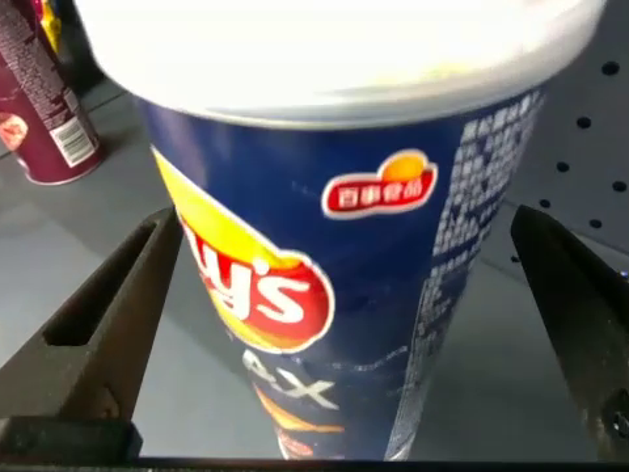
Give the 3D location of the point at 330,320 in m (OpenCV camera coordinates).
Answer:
(0.003, 0.014, 0.071)

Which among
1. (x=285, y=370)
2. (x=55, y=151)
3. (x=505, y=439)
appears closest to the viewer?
(x=285, y=370)

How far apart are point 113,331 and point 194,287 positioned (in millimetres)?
200

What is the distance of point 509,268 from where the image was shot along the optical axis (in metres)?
0.269

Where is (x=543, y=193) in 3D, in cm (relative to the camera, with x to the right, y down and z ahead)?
(12.1, -2.2, 22.9)

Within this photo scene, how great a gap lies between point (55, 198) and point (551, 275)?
35.7cm

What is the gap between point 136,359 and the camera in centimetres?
9.3

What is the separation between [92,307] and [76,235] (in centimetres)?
26.3

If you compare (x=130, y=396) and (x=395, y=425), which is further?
(x=395, y=425)

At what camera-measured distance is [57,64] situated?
31.5 centimetres

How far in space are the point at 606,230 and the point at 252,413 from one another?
203 millimetres

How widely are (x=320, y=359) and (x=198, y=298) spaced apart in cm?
20.8

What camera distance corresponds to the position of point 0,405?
6.7 cm

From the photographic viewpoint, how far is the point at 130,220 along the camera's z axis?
32.4 cm

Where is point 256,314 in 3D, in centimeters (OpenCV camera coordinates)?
(-1.0, 1.4, 7.5)

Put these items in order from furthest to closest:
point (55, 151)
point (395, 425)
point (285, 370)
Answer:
1. point (55, 151)
2. point (395, 425)
3. point (285, 370)

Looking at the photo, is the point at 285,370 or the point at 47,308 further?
the point at 47,308

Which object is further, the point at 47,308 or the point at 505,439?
the point at 47,308

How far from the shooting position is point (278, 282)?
0.215ft

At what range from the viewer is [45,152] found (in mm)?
332

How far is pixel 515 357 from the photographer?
0.773 ft

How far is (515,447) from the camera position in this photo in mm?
207

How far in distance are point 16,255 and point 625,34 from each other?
37.1 cm
